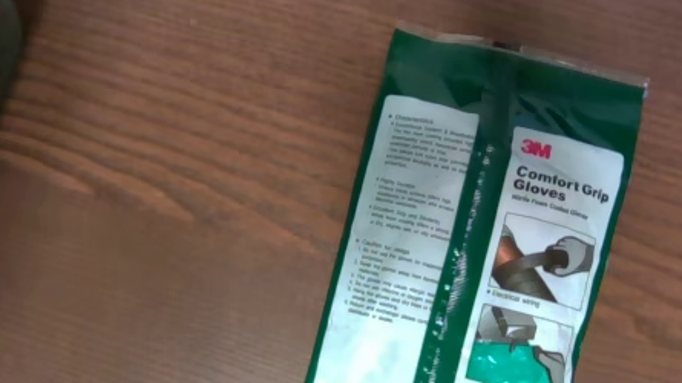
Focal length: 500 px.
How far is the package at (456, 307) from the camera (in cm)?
25.3
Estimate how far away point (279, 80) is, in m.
0.28
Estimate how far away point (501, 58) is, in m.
0.27
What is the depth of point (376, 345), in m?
0.25
